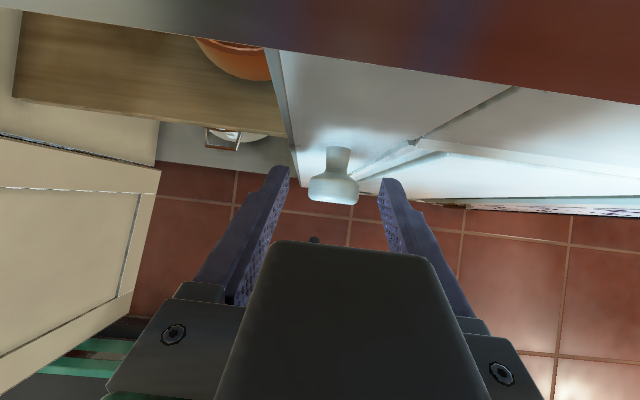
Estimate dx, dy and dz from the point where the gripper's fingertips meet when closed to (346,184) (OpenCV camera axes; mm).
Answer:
(5, 2, -23)

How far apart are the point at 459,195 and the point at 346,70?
38.4 cm

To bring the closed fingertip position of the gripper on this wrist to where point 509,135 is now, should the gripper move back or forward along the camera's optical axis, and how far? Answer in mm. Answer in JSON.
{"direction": "back", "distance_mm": 70}

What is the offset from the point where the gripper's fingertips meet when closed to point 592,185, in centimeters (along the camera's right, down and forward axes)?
(18.2, 0.0, 1.9)

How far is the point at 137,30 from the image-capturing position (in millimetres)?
340

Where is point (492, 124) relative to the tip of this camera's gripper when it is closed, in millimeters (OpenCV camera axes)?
(49, -15, -79)

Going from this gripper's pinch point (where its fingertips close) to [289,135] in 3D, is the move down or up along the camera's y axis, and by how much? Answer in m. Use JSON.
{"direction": "up", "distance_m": 0.023}

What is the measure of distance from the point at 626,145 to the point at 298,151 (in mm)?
152

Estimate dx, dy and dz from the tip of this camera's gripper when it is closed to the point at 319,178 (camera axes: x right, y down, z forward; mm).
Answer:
(-9, -2, -21)

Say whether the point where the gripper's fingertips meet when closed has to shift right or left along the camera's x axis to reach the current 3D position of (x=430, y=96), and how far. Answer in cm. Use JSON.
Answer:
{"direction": "right", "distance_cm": 2.2}

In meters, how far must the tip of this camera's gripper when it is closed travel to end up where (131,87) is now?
0.33

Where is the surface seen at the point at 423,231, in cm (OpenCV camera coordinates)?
(4.4, 1.3, 11.5)

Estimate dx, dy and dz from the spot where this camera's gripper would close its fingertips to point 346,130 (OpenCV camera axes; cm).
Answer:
(0.3, -2.0, -5.0)

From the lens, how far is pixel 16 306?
37.6 centimetres

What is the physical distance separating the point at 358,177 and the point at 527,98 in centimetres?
30.4

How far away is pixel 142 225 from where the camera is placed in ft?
2.05

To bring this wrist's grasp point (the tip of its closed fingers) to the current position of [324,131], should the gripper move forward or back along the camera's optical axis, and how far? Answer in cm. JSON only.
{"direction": "back", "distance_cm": 4.4}

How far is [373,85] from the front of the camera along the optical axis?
0.07 m

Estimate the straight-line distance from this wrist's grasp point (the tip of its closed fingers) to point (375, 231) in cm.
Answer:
61.2

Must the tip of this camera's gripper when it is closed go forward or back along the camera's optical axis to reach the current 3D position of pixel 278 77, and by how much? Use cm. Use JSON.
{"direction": "back", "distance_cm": 9.5}
